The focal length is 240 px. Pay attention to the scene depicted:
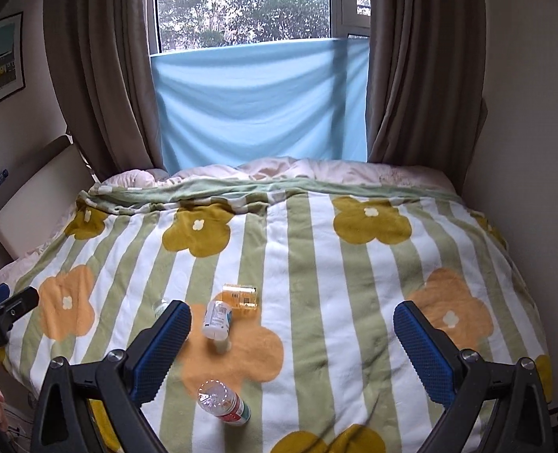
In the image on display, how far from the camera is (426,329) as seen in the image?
0.081 metres

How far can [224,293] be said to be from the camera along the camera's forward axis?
539 mm

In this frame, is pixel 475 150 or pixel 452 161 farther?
pixel 452 161

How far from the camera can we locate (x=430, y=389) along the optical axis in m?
0.063

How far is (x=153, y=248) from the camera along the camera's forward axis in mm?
714

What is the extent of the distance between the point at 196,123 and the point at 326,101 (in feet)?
2.179

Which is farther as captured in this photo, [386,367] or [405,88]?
[405,88]

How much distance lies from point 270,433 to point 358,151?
4.182 ft

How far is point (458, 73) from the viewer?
692mm

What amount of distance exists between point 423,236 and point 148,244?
2.838ft

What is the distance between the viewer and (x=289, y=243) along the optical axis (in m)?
0.693

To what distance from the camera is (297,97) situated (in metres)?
1.047

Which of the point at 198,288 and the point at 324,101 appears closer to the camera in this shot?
the point at 198,288

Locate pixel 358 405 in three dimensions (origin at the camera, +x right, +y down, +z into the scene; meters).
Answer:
(0.152, 0.352, 0.363)

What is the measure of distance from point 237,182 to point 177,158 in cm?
60.5

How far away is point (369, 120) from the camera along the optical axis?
3.263 feet

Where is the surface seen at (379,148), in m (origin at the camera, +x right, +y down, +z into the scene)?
(0.461, -0.367, 1.014)

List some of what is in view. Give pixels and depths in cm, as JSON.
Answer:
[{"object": "amber bottle", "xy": [241, 296], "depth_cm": 53.7}, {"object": "blue label", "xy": [218, 319], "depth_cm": 48.7}, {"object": "red label", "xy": [235, 415], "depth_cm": 32.0}]
